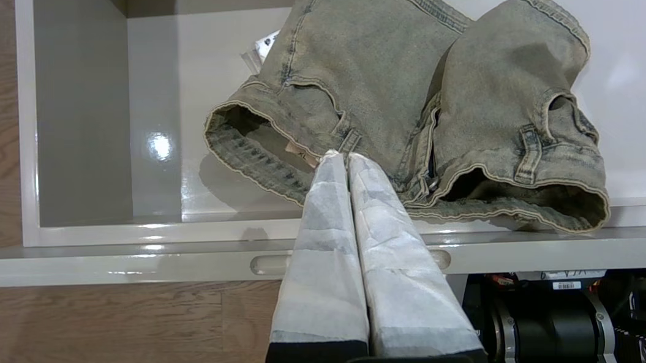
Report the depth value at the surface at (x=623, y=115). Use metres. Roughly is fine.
0.43
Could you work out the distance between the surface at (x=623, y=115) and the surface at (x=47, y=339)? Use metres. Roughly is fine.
1.03
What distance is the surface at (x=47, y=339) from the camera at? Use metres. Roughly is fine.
0.78
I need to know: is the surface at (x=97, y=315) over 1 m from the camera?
No.
